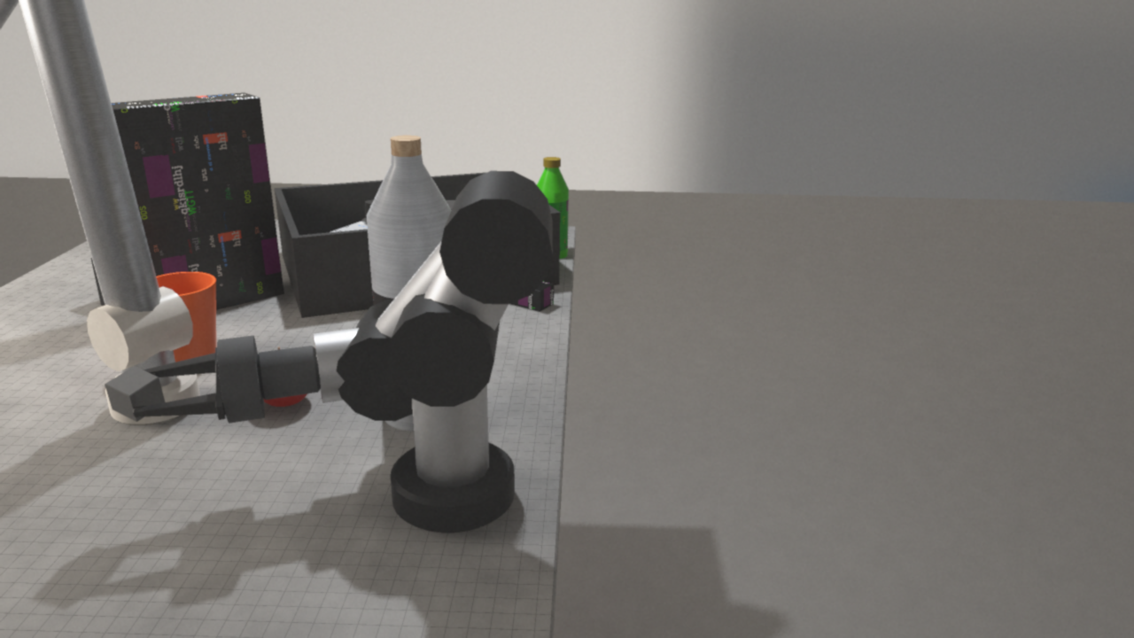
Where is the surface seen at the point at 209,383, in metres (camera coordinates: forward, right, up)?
(1.006, -0.433, -0.078)

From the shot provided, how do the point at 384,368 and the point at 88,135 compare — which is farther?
the point at 88,135

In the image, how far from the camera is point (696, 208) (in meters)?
5.338

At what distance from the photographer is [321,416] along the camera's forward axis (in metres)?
0.935

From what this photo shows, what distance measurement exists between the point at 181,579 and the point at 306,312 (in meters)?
0.560

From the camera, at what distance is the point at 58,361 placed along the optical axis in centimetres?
105.5

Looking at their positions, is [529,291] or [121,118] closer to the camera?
[529,291]

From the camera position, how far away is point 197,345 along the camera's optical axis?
3.353ft

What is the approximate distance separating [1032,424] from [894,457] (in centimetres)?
59.5

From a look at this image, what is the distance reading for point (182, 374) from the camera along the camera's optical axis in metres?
0.778

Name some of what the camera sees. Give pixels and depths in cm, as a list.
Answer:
- box (205, 190): 115.5 cm

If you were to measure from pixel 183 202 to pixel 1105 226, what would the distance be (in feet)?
18.174

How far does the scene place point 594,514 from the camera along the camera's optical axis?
7.632ft

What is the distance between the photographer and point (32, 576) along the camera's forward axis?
2.250 feet

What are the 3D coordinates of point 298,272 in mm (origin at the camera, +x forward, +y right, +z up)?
(1169, -378, 65)

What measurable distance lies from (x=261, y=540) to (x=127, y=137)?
24.46 inches

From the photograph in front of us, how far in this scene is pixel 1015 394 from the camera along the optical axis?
303.4 cm

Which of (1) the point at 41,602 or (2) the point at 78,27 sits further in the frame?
(2) the point at 78,27
